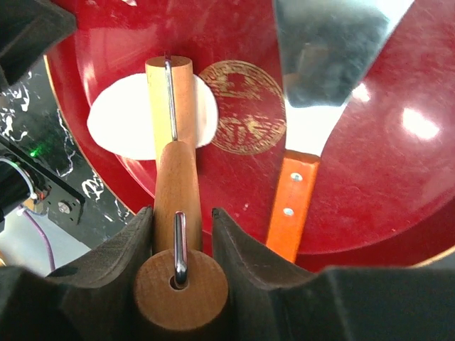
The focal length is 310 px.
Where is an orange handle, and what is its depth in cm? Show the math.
Location: (301, 163)
Edge pixels: (274, 202), (307, 209)
Size in pixels = √((307 − 274)² + (209 − 202)²) = 34 px
Real size ≈ 2.3 cm
Distance from the camera = focal length × real size / size in pixels = 310 × 2.3 / 34 = 21.0 cm
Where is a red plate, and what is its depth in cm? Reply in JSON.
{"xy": [401, 188], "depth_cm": 19.4}
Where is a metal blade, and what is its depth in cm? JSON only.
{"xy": [334, 32], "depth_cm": 16.3}
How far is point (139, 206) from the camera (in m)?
0.306
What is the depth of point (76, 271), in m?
0.073
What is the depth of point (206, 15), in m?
0.190
